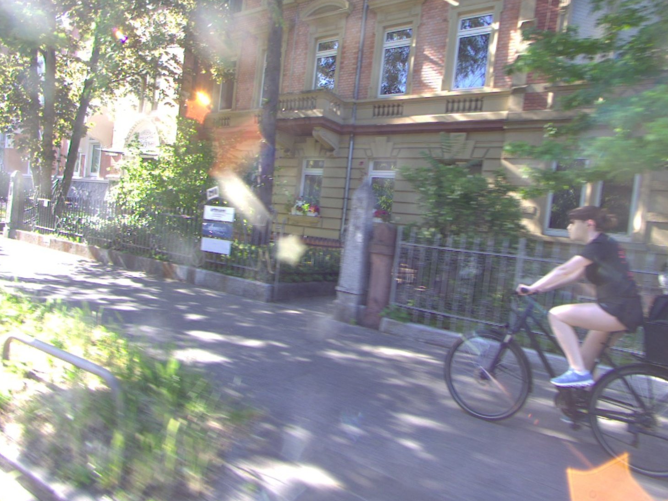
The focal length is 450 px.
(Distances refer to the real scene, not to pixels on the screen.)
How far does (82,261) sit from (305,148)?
7225mm

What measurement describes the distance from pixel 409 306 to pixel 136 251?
6.46 metres

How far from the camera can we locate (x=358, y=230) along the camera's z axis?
652 centimetres

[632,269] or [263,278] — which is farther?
[263,278]

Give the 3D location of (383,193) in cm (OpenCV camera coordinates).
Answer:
(157, -170, 1415)

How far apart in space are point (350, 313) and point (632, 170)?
3.80 metres

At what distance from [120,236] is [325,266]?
209 inches

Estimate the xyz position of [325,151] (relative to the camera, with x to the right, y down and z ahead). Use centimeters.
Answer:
(-28, -301, 1427)

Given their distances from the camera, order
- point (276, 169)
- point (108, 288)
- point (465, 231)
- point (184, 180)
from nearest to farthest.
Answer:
point (465, 231), point (108, 288), point (184, 180), point (276, 169)

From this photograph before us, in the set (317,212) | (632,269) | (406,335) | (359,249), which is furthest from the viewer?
(317,212)

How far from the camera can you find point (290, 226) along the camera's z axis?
590 inches

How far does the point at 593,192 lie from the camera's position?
9929 mm

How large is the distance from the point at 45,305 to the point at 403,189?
30.1ft

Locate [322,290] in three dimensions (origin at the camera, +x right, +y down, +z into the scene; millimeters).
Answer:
(-225, 767, 8962)

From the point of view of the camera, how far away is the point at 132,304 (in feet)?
21.3

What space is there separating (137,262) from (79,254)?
2551 millimetres

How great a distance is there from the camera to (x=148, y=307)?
6499mm

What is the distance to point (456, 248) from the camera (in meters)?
6.15

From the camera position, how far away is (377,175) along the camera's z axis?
13573 millimetres

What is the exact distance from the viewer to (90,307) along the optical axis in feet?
20.3

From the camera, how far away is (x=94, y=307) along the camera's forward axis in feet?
20.3

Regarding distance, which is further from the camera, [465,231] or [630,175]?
[465,231]

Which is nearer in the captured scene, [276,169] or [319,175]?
[276,169]
